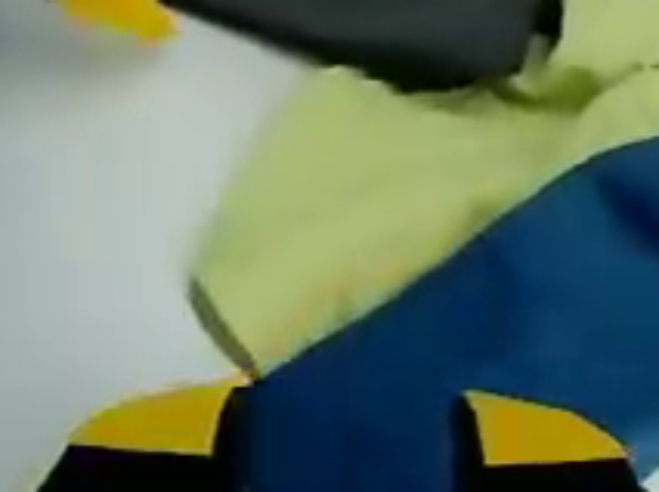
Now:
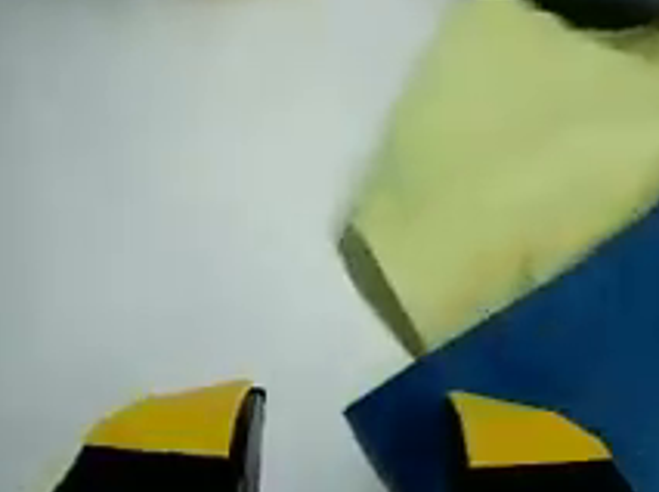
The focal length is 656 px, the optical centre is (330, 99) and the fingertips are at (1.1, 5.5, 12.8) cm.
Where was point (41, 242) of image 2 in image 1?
out of view
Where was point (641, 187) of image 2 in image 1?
[448, 232]
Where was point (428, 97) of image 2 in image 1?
[263, 161]
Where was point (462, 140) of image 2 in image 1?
[291, 196]
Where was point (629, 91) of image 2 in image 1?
[448, 146]
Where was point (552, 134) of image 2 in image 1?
[369, 190]
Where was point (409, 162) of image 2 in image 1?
[245, 218]
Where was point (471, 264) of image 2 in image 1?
[298, 304]
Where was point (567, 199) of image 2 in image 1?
[384, 245]
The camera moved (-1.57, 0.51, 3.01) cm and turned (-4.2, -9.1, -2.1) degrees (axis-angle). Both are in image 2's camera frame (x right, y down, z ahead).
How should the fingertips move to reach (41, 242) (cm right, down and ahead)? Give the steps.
Same point in image 1: out of view, so can't triangulate
Depth ≈ 14.9 cm
Right of the camera ≈ -7.2 cm
Down from the camera ≈ 3.6 cm
Offset = (right, down, depth) − fingertips = (-7.2, 3.6, 14.9) − (1.1, 5.5, 12.8) = (-8.3, -1.9, 2.1) cm
Between the fingers? no
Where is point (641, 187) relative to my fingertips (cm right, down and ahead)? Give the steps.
Same point in image 1: (448, 232)
Lens distortion: too large to triangulate
Depth ≈ 15.6 cm
Right of the camera ≈ 8.1 cm
Down from the camera ≈ 2.3 cm
Offset = (right, down, depth) − fingertips = (8.1, 2.3, 15.6) − (1.1, 5.5, 12.8) = (7.0, -3.2, 2.8) cm
Between the fingers? no
